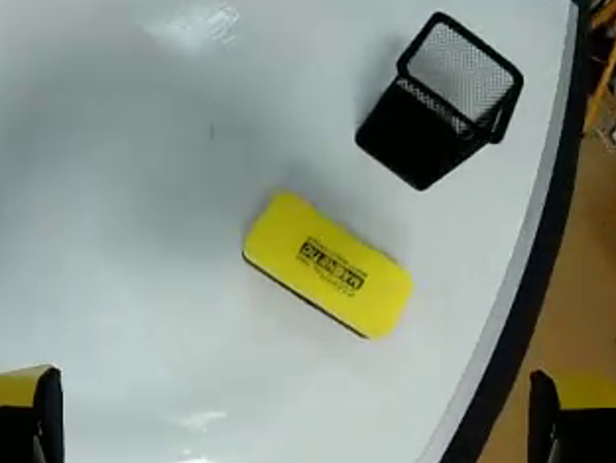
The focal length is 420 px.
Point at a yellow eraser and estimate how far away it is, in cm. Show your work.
Location: (296, 245)
Edge pixels: (259, 219), (399, 314)
Size in the image = √((399 - 259)² + (314 - 219)²) = 169 px
Physical size ≈ 11.0 cm
Distance = focal length · physical size / size in the image = 420 · 11.0 / 169 = 27.3 cm
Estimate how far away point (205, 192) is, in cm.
28.6
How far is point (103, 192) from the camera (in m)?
0.272
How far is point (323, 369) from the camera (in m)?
0.260
